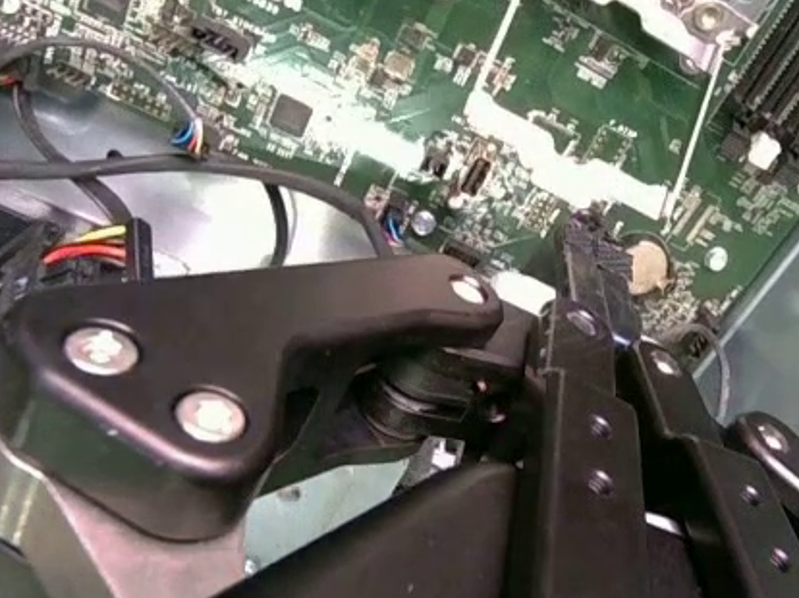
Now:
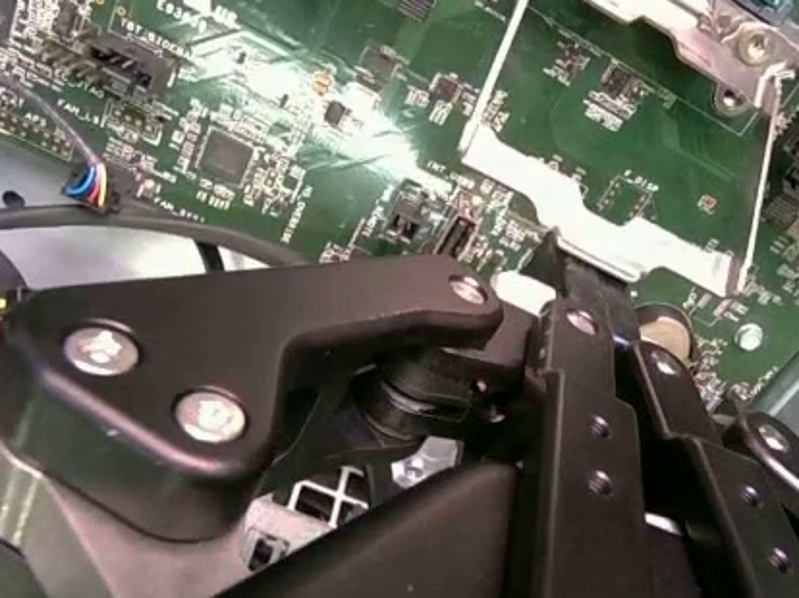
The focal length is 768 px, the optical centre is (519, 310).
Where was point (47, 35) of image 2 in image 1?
[154, 20]
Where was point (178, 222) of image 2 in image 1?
[254, 168]
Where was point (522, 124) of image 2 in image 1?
[526, 84]
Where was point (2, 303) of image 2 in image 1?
[121, 230]
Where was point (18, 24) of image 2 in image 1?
[132, 11]
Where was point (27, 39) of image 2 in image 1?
[139, 23]
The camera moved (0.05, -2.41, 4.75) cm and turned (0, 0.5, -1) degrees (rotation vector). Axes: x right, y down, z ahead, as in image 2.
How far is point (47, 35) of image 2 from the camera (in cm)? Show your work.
Same point in image 1: (154, 20)
Lens distortion: too large to triangulate
Estimated depth ~ 17.2 cm
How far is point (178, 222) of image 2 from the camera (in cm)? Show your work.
Same point in image 1: (254, 168)
Lens distortion: small
Without the rotation = (254, 168) rotated by (0, -0.5, 1) degrees = (249, 163)
Parallax in x = 249 - 178 = 71 px
Pixels from centre = 249 - 519 = -270 px
Depth = (focal length * move right - pixels from centre * move ahead) / parallax = (768 * 0.05 - (-270) * 4.75) / 71 = (38.4 - (-1282.5)) / 71 = 1320.9 / 71 = 18.6 cm
